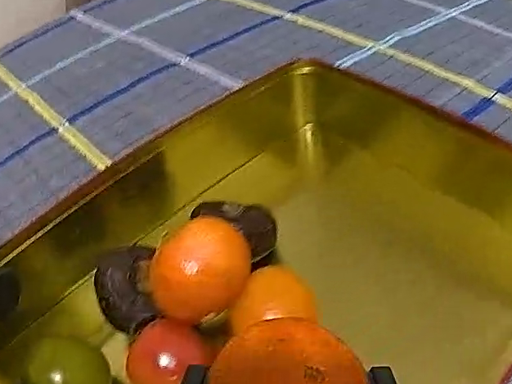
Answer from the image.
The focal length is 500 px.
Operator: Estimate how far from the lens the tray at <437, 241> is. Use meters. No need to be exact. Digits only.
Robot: 0.23
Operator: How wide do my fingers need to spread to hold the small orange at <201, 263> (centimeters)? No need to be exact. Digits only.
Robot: 4
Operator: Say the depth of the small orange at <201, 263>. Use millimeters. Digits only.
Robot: 171
